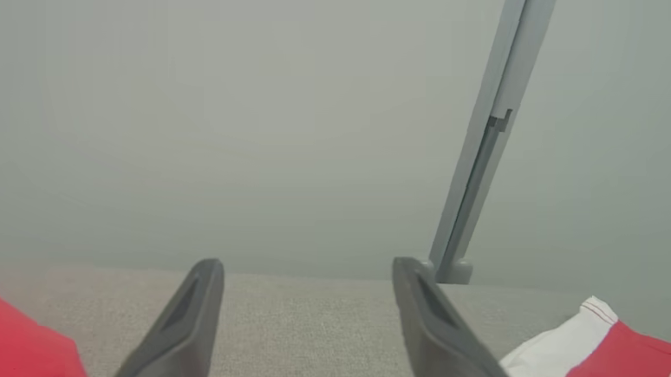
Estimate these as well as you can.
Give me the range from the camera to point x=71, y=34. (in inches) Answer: 19.6 in
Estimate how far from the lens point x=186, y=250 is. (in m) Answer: 0.623 m
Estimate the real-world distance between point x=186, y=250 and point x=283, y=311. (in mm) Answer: 342 mm
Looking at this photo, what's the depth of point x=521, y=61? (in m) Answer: 0.625 m
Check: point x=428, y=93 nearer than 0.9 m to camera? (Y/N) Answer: Y
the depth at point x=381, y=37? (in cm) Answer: 57.0 cm
